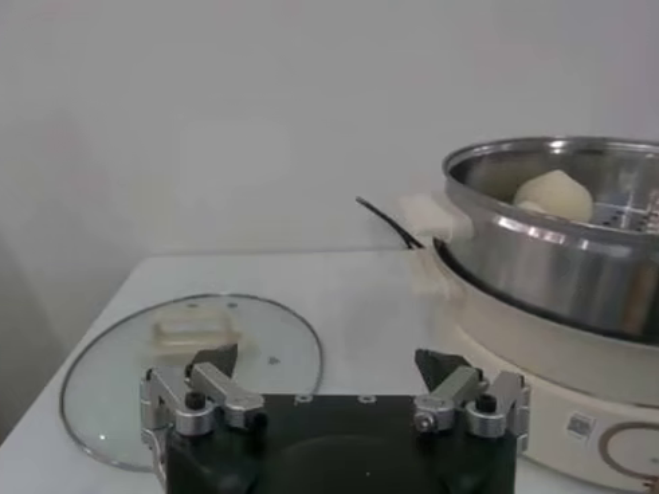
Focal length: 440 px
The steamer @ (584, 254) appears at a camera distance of twenty-nine centimetres.
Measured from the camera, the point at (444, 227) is thirty-five centimetres away.
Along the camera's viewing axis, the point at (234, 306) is fifty-eight centimetres out.
